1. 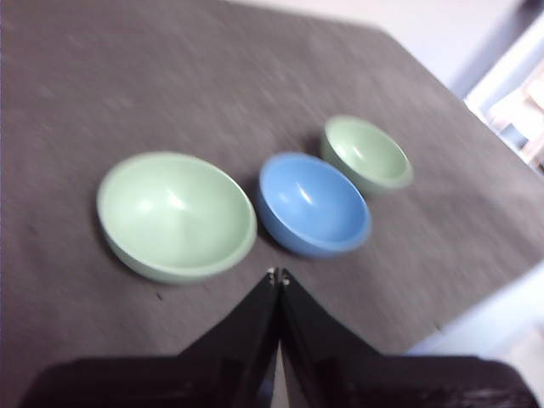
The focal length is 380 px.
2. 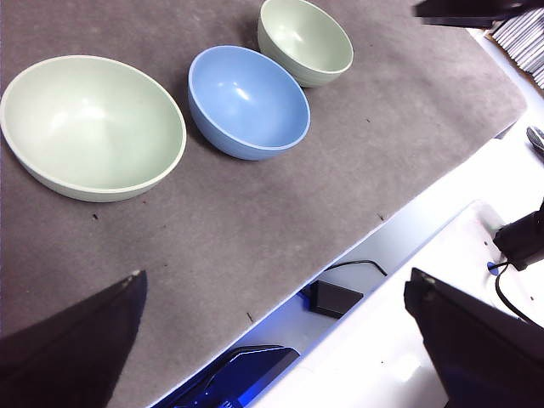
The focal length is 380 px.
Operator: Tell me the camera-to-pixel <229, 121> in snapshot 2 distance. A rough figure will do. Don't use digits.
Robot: Forty-five centimetres
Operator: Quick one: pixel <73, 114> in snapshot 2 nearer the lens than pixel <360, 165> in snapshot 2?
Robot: Yes
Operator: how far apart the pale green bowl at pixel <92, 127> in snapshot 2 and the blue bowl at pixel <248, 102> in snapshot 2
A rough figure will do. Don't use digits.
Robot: Eighteen centimetres
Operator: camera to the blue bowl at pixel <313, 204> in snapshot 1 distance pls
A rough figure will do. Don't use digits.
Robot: Fifty centimetres
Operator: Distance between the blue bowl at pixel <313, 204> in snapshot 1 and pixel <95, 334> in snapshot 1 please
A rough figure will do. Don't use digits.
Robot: Twenty-nine centimetres
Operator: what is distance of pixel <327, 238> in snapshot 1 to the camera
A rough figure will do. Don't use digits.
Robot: Forty-six centimetres
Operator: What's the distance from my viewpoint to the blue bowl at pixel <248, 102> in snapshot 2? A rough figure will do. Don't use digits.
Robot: Forty-seven centimetres
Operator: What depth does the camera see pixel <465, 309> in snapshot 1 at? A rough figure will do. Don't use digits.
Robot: Fifty centimetres
